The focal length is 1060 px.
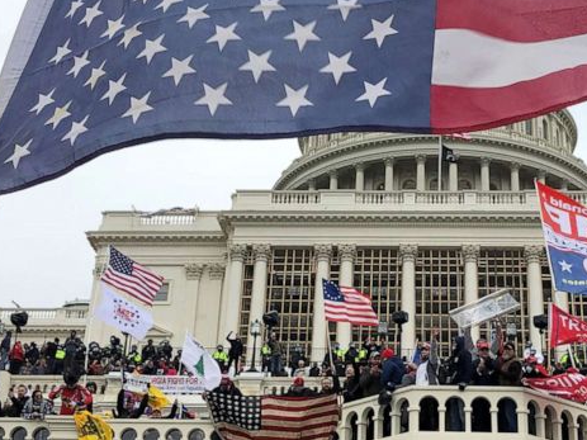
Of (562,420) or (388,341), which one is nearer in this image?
(562,420)

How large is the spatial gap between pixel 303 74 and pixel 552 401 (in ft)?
41.2

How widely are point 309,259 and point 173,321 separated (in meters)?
8.26

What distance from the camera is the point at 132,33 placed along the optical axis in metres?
7.05

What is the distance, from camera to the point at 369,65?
21.4 ft

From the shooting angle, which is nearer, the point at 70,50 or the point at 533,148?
the point at 70,50

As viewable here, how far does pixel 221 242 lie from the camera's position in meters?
60.7

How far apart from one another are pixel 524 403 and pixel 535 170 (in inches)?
2317

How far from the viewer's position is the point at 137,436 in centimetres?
2006

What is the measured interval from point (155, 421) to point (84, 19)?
13858mm

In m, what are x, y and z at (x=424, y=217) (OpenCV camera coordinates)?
(7.17, -0.14, 57.56)

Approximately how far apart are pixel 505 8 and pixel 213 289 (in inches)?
2117

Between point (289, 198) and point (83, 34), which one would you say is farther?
point (289, 198)

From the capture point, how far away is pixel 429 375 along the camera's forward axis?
19.6 meters

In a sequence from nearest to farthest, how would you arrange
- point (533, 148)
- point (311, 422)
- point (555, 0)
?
point (555, 0)
point (311, 422)
point (533, 148)

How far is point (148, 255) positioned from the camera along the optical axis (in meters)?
61.0

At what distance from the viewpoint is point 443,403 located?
17411 mm

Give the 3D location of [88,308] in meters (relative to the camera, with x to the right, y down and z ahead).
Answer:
(-13.49, 5.87, 71.31)

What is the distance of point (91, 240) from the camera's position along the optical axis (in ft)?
203

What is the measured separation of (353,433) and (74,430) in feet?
16.8

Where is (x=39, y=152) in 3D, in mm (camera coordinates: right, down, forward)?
(-1530, -407, 6578)

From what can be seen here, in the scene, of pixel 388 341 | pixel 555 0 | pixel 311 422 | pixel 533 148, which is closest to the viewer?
pixel 555 0

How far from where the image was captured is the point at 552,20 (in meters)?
6.42
